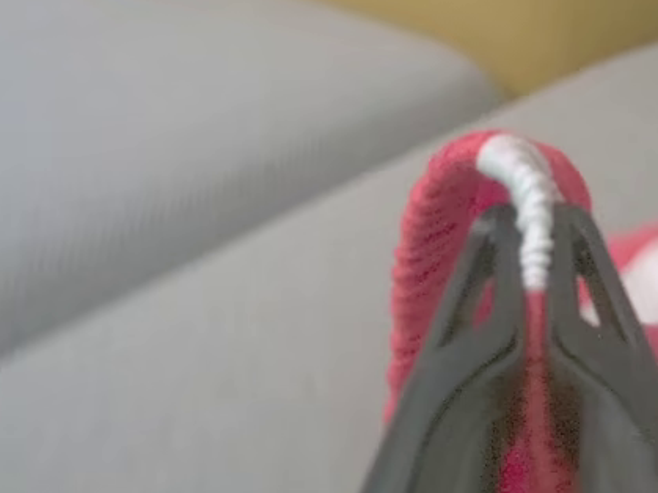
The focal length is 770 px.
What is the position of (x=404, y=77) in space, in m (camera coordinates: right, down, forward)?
(0.067, -0.152, 0.688)

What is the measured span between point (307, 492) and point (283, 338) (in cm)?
8.7

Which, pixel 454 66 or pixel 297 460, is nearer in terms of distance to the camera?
pixel 297 460

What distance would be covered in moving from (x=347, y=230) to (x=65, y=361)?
140 mm

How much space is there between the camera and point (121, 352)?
1.208 ft

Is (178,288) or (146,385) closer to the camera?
(146,385)

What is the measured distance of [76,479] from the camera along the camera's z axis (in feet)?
0.999

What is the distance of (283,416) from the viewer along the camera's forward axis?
302 millimetres

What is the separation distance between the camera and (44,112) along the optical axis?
2.245 feet

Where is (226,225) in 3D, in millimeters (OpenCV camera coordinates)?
(-70, -17, 596)

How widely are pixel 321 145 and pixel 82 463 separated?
14.23 inches

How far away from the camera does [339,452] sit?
28.0cm

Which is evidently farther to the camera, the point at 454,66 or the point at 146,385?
the point at 454,66

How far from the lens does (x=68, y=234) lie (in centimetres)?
56.2

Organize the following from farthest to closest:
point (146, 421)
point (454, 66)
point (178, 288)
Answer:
point (454, 66), point (178, 288), point (146, 421)

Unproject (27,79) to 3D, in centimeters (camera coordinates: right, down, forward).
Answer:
(-26.2, -15.2, 75.7)

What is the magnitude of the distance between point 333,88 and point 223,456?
0.432 metres

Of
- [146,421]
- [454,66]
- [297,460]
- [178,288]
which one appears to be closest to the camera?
[297,460]

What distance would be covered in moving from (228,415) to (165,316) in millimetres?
88

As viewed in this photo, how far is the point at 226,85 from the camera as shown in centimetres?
68.3

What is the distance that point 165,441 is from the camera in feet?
1.009

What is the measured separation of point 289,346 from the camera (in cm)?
33.9

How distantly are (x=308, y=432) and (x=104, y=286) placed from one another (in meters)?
0.308
